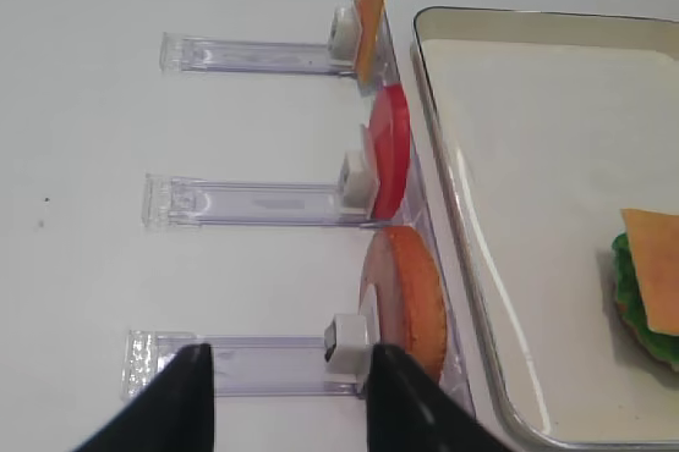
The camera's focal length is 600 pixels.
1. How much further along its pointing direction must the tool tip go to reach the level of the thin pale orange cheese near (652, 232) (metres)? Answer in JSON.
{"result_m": 0.218}
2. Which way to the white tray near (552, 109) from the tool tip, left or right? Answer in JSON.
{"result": "right"}
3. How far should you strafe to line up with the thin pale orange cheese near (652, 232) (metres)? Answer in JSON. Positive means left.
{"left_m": -0.210}
